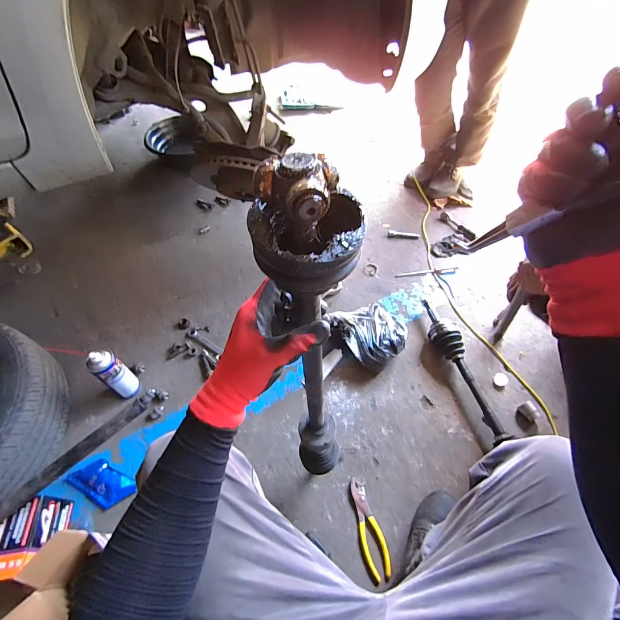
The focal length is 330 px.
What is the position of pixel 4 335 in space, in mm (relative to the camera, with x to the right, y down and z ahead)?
(-778, 65, 853)

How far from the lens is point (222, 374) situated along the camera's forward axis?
0.33m

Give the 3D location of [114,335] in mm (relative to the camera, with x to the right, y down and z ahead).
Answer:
(-644, 83, 1104)

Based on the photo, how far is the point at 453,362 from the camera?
3.185ft

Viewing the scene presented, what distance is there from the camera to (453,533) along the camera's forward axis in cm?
48.0

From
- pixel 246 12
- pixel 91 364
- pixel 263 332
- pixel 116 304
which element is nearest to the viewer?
pixel 263 332

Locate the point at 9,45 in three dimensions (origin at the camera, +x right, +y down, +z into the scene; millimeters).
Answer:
(-410, -362, 459)

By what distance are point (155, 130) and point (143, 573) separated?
5.919ft

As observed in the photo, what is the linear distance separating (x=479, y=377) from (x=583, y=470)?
0.78 m

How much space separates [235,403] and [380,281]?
96.0 centimetres

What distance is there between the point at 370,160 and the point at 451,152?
0.46 m

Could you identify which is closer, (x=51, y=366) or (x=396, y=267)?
(x=51, y=366)

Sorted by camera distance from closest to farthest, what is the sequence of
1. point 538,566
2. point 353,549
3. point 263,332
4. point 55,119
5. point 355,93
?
1. point 263,332
2. point 538,566
3. point 55,119
4. point 353,549
5. point 355,93

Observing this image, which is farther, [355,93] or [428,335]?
[355,93]

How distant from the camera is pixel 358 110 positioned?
1846 mm

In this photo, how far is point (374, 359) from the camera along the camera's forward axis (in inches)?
37.70

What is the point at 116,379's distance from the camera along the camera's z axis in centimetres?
87.2

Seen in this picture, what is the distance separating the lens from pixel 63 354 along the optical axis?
39.19 inches

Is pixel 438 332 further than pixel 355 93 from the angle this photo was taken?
No

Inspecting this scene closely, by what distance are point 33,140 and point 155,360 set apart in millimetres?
659

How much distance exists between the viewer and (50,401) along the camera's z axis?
2.811 ft

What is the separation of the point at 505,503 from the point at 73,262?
1421 millimetres

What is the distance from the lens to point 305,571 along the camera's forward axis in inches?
17.11
